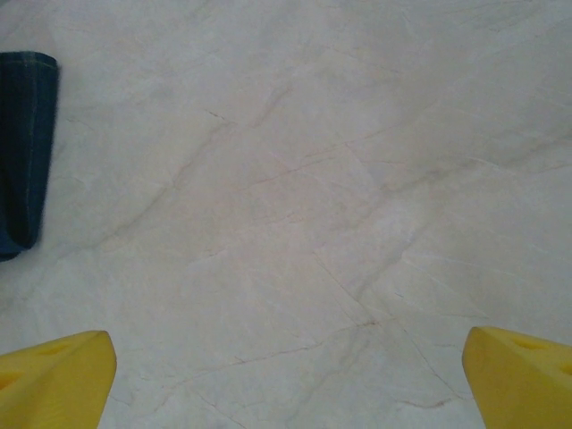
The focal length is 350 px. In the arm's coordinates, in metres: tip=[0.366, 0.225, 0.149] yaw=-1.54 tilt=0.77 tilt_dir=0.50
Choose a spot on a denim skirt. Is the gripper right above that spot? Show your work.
Denim skirt: at (21, 152)
Where the gripper would land: (376, 315)
Error right in the image ≈ -0.345 m
Error up in the image ≈ 0.160 m
Image right, in the arm's axes = (cos(yaw), sin(yaw)) = (cos(-1.54), sin(-1.54)) = (0.031, -1.000)
Image up, in the arm's axes = (-sin(yaw), cos(yaw)) = (1.000, 0.031)
Move = error right × image right + error up × image up = -0.345 × (0.031, -1.000) + 0.160 × (1.000, 0.031) = (0.149, 0.350) m
Goal = tip + move = (0.366, 0.225) + (0.149, 0.350) = (0.515, 0.575) m
Distance to move = √(0.149² + 0.350²) = 0.380 m
Lined up (within 0.02 m)? 0.380 ≥ 0.02, so no
